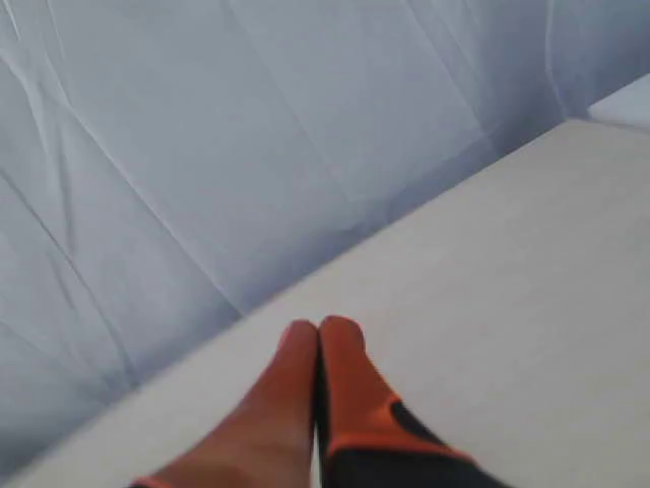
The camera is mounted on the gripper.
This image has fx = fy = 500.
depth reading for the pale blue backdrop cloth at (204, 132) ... 64.4 centimeters
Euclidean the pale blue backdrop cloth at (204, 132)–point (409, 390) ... 40.6 centimeters
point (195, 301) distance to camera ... 73.3 centimeters
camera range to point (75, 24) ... 57.2 centimeters
